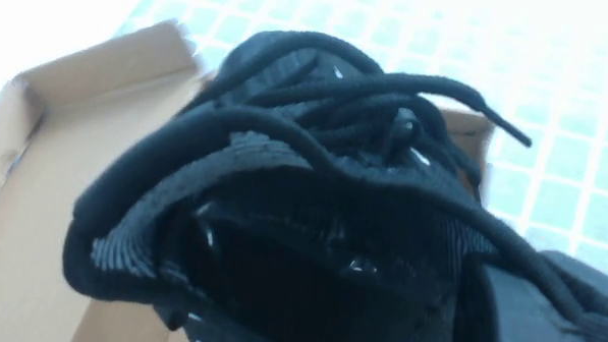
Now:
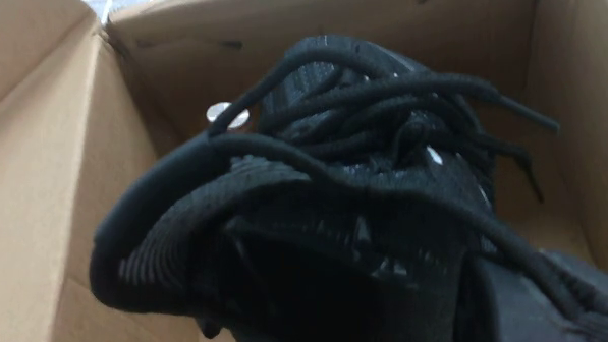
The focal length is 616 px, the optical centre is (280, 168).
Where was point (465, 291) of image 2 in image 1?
on the gripper
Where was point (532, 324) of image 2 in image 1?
on the gripper
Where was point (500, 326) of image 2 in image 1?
on the gripper
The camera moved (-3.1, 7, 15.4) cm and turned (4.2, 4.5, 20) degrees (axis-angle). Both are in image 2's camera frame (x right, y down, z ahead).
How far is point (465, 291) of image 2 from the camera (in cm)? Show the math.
Same point in image 1: it moves with the camera, so can't triangulate
Estimated depth ≈ 11.5 cm
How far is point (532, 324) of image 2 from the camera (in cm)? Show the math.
Same point in image 1: it moves with the camera, so can't triangulate
Estimated depth ≈ 8.1 cm
